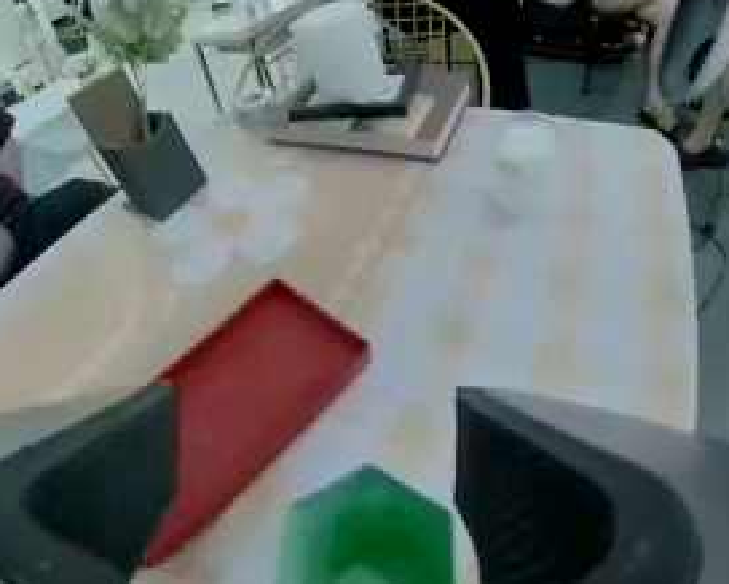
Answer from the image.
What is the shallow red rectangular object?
A red tray
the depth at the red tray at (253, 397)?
In this image, the depth of the red tray at (253, 397) is roughly 27.4 centimetres.
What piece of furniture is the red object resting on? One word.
Table
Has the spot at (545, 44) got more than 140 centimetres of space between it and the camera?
Yes
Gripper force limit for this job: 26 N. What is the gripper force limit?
26 N
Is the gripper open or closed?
It is open
